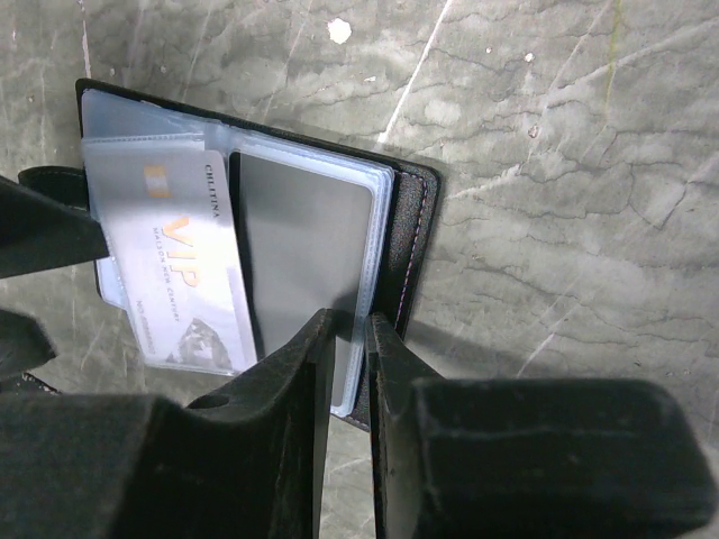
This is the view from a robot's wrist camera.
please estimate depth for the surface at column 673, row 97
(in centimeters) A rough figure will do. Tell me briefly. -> 10 cm from the camera.
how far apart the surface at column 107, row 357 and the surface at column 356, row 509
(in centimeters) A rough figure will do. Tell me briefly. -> About 16 cm.
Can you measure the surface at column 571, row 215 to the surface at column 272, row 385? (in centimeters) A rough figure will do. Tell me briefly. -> Roughly 9 cm in a straight line.
